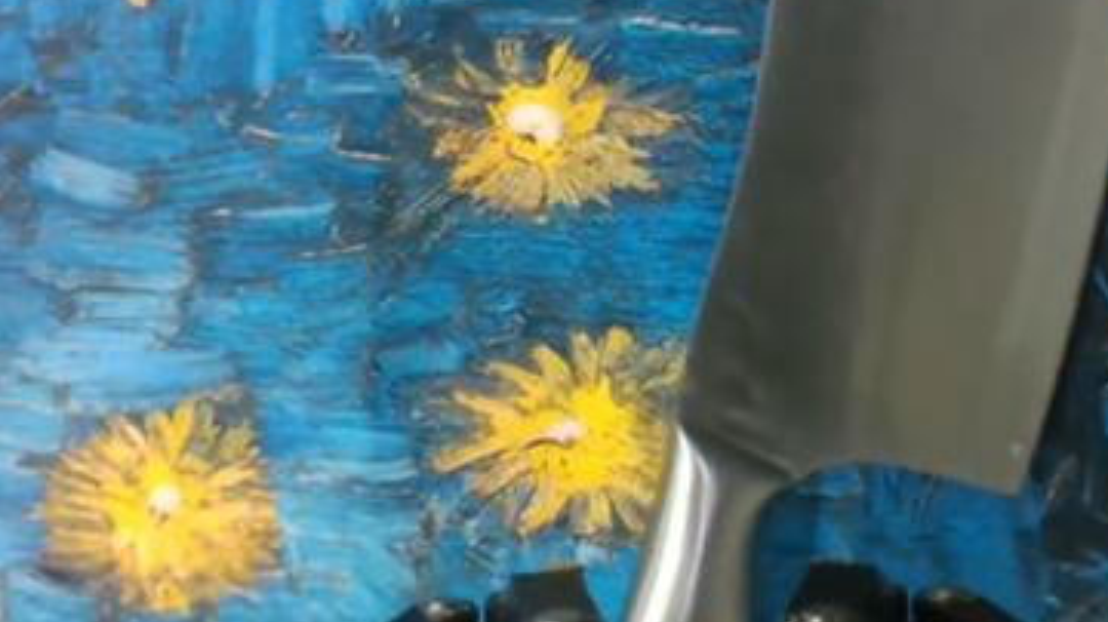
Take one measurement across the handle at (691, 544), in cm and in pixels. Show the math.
Physical size ≈ 2.1 cm
Endpoints: (654, 534), (746, 559)
Size in the image = sqrt((746 - 654)^2 + (559 - 534)^2) = 95 px
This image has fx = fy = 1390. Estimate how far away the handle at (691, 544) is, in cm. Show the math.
Distance = focal length * physical size / size in the image = 1390 * 2.1 / 95 = 30.7 cm
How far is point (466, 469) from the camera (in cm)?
31.3
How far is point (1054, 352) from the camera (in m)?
0.314
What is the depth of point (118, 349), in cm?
31.0
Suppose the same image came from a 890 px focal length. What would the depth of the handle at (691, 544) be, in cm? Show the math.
Distance = focal length * physical size / size in the image = 890 * 2.1 / 95 = 19.7 cm
